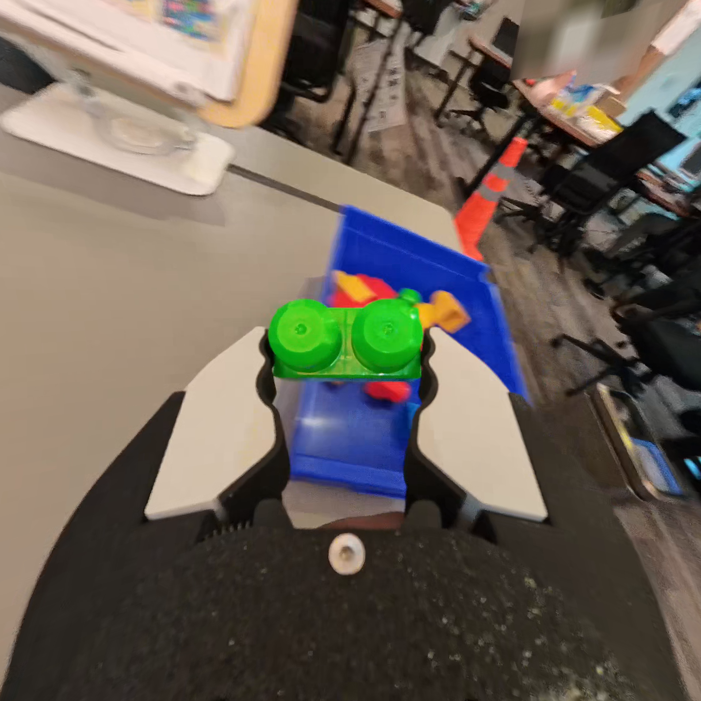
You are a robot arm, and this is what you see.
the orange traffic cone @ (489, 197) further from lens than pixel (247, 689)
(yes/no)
yes

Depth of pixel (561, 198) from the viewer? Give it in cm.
Pixel (561, 198) sits about 238.9 cm away.

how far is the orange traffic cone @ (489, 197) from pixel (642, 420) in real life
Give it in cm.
127.7 cm

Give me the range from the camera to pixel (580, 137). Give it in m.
Roughly 1.980 m from the viewpoint.

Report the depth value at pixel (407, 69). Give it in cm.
Roughly 456.1 cm.

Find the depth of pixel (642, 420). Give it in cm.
116.6 cm or so.

